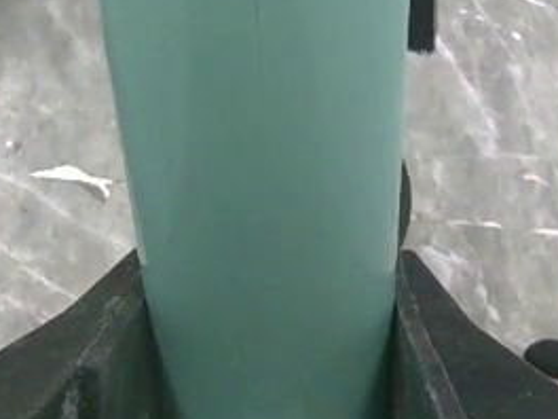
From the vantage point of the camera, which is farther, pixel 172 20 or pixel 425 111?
pixel 425 111

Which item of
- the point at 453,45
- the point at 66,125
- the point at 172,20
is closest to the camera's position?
the point at 172,20

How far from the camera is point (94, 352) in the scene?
10.0cm

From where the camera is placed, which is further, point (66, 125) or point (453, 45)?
point (453, 45)

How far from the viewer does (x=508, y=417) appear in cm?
8.0

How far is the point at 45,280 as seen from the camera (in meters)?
0.40

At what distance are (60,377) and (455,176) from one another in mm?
355

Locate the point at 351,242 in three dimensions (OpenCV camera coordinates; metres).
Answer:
(0.008, 0.003, 0.101)

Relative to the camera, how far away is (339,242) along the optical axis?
10.0 cm

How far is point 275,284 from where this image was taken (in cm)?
10.1

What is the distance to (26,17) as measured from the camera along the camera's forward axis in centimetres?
43.9

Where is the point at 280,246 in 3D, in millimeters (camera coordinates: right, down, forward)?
(0, 4, 97)

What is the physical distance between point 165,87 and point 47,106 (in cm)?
35.5

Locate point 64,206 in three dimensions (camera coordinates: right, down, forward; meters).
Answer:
(-0.095, -0.002, 0.413)

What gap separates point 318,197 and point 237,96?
0.050ft

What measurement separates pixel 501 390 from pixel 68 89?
369 mm

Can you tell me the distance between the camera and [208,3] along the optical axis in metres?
0.08

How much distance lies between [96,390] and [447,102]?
36.7 centimetres

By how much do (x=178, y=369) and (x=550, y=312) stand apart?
330 millimetres

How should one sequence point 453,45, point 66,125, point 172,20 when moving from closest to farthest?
point 172,20, point 66,125, point 453,45

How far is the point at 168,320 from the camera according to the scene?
111 millimetres

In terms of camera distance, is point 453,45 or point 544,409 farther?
point 453,45

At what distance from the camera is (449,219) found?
42.5 centimetres
